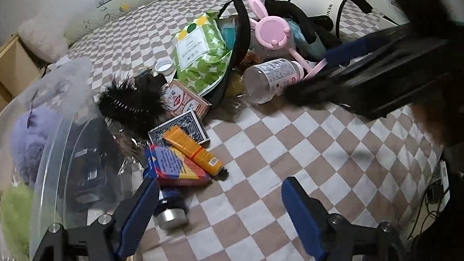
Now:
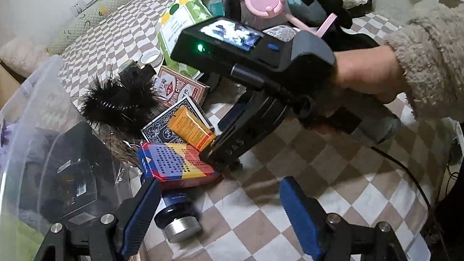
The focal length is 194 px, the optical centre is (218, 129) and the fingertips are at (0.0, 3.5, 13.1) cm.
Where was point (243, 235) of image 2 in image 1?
[220, 232]
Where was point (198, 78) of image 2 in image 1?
[203, 95]
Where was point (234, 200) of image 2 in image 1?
[217, 202]
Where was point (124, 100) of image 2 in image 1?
[136, 103]
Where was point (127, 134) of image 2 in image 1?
[135, 133]
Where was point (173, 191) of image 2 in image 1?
[169, 187]
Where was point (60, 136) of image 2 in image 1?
[78, 125]
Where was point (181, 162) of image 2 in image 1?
[180, 164]
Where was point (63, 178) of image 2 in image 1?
[78, 163]
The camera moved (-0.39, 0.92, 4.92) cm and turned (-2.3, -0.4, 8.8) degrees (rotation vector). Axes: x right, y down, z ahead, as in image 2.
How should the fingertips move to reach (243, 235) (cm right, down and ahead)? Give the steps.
In image 1: (220, 232)
Lens distortion: large, but it has little effect on this depth
Without the rotation = (220, 232) rotated by (2.3, 0.4, -8.8) degrees = (236, 221)
Shift in y = 221 − 235 = -14 px
Pixels from centre = 221 − 129 = 92 px
Depth = (focal length × move down − pixels from centre × move ahead) / shift = (194 × 0.92 − 92 × 4.92) / (-14) = (178.48 − 452.64) / (-14) = -274.16 / (-14) = 19.6 cm
Right of the camera ≈ 2.8 cm
Down from the camera ≈ 12.1 cm
From the fingertips = (right, down, depth) − fingertips = (2.8, 12.1, 19.6) − (0.0, 3.5, 13.1) = (2.8, 8.6, 6.5) cm
Between the fingers? no
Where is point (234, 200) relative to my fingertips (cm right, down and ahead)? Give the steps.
In image 1: (217, 202)
Lens distortion: small
Without the rotation = (217, 202) rotated by (2.3, 0.4, -8.8) degrees = (229, 192)
Shift in y = 192 − 200 = -8 px, too small to triangulate
Depth by eye ≈ 21.4 cm
Right of the camera ≈ 1.8 cm
Down from the camera ≈ 8.3 cm
From the fingertips = (right, down, depth) − fingertips = (1.8, 8.3, 21.4) − (0.0, 3.5, 13.1) = (1.8, 4.8, 8.3) cm
Between the fingers? no
